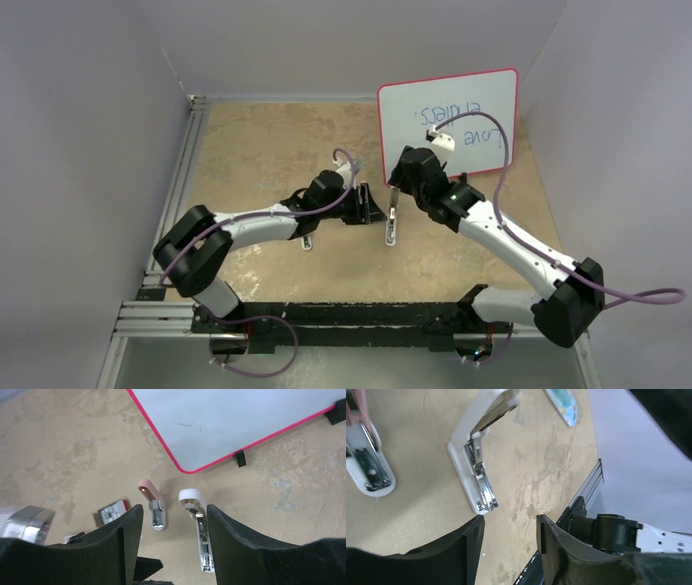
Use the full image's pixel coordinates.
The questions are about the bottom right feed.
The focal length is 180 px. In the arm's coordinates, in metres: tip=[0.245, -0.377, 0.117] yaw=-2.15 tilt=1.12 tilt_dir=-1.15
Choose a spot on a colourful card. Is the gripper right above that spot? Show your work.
Colourful card: at (562, 401)
Spot straight below the gripper: (452, 509)
Gap right in the picture ~ 0.251 m
Gap up in the picture ~ 0.234 m
Picture right, in the arm's axes = (cos(yaw), sin(yaw)) = (cos(-2.15), sin(-2.15)) = (-0.547, -0.837)
Picture up, in the arm's axes = (-sin(yaw), cos(yaw)) = (0.837, -0.547)
Move = gap right * picture right + gap up * picture up = 0.251 * (-0.547, -0.837) + 0.234 * (0.837, -0.547) = (0.059, -0.338) m
Target = tip + move = (0.245, -0.377) + (0.059, -0.338) = (0.304, -0.715) m
Length of the move = sqrt(0.059**2 + (-0.338)**2) = 0.343 m
Lined up (within 0.02 m)? 0.343 >= 0.02, so no
